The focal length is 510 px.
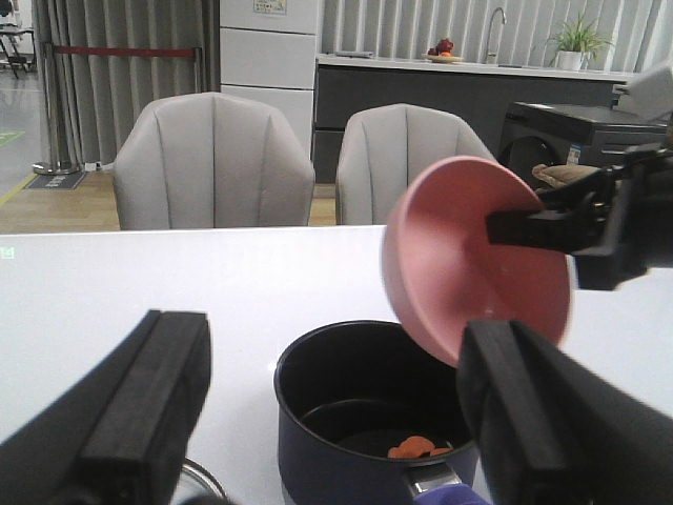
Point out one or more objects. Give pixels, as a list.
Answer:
- potted plant (577, 40)

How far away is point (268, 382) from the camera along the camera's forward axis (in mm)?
522

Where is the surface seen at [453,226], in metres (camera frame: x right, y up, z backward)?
(0.078, 0.002, -0.346)

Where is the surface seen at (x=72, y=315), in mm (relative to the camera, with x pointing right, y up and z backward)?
(-315, -102, -618)

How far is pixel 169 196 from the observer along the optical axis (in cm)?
129.7

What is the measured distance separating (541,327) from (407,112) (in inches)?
47.95

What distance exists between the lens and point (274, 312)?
0.656 meters

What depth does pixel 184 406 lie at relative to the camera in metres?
0.090

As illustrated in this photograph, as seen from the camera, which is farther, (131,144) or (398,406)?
(131,144)

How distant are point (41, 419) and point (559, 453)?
0.248 feet

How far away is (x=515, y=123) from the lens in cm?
237.2

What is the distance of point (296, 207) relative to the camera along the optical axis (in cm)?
131.2

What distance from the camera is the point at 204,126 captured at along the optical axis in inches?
52.35

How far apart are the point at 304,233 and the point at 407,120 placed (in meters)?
0.673

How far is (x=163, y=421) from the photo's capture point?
79 millimetres

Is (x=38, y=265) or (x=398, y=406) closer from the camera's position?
(x=398, y=406)

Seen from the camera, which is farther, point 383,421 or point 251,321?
point 251,321

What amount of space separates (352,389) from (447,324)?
217 mm
